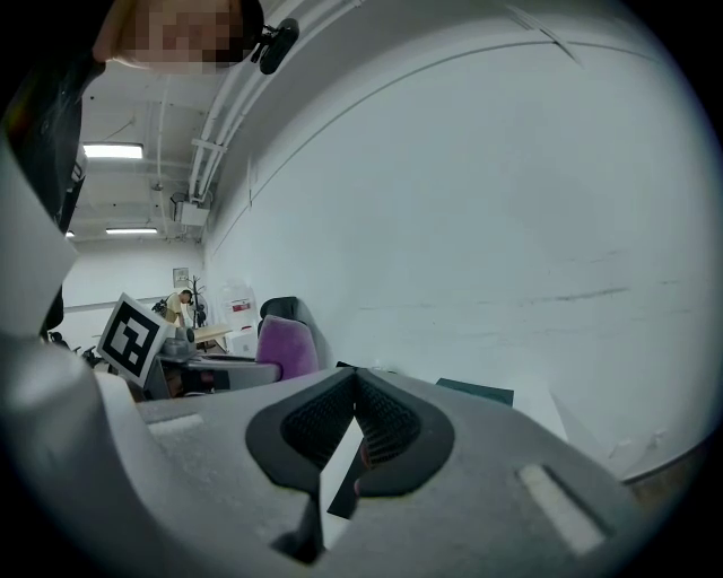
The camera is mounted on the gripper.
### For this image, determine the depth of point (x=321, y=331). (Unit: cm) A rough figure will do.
Approx. 94 cm

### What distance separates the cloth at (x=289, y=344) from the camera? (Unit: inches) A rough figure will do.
Approx. 8 in

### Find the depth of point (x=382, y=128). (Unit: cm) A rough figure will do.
Approx. 62 cm

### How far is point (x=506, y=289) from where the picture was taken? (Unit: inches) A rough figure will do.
Approx. 17 in

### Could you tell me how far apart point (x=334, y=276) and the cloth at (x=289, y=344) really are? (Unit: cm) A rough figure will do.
Approx. 66 cm

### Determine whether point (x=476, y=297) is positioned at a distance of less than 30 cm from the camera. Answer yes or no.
No

